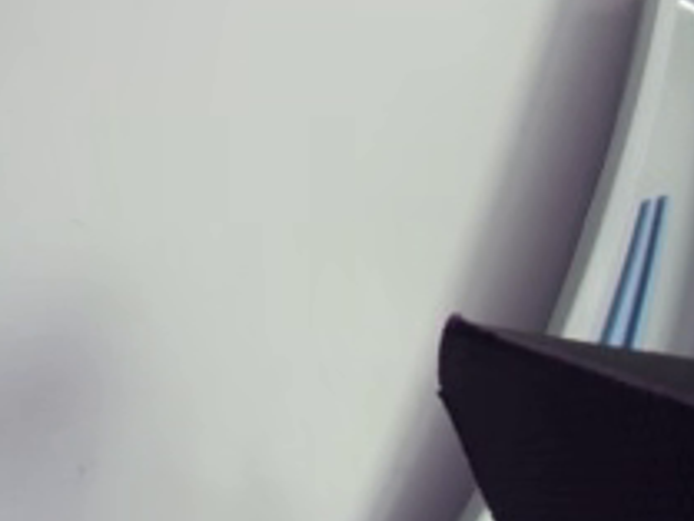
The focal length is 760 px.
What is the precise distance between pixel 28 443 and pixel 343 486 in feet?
0.323

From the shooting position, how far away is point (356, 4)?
0.290 metres

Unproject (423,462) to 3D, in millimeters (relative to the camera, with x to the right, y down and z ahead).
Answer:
(26, 66, 241)

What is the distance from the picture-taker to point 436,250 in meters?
0.265

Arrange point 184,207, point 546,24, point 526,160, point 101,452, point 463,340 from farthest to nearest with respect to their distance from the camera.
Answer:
point 546,24 > point 526,160 > point 184,207 > point 101,452 > point 463,340

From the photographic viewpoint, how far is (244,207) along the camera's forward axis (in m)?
0.253

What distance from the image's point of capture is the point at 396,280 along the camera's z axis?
258mm

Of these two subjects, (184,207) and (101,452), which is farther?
(184,207)

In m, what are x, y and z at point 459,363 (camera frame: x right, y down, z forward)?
(0.015, 0.014, 0.101)

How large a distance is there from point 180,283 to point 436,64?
0.433 ft

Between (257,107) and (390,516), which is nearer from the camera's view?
(390,516)

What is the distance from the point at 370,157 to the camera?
10.62 inches

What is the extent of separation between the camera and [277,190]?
10.16 inches

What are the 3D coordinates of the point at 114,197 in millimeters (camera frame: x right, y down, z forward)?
(-77, -20, 244)

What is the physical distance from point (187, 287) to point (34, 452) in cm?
7.3

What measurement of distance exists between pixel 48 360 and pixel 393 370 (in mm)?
111

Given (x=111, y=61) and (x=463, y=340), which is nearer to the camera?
(x=463, y=340)

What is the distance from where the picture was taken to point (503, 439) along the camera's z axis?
91mm

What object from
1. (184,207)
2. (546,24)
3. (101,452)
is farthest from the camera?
(546,24)

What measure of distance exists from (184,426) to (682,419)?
0.188m

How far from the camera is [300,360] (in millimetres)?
242

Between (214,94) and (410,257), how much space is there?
0.298 feet

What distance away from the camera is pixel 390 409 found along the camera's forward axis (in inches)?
9.61
